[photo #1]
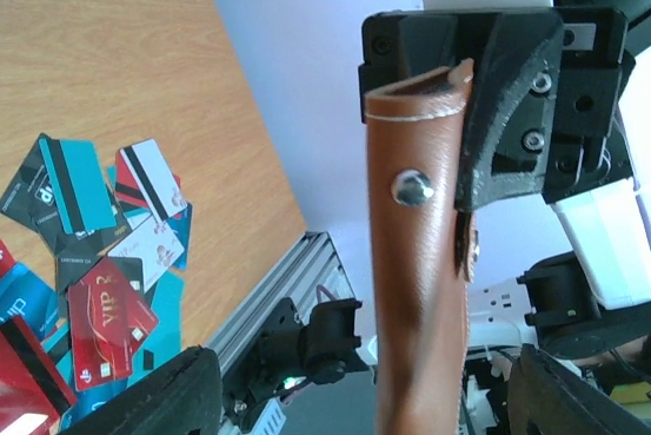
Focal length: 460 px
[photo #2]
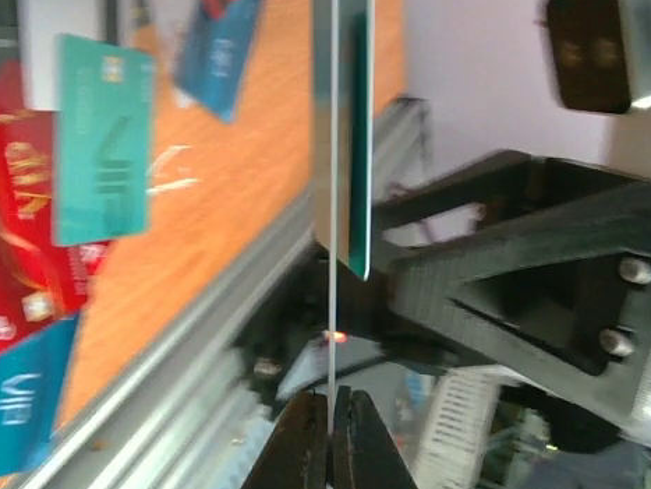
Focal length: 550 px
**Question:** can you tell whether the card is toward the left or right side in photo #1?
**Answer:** Left.

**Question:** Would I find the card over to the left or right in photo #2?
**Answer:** Left.

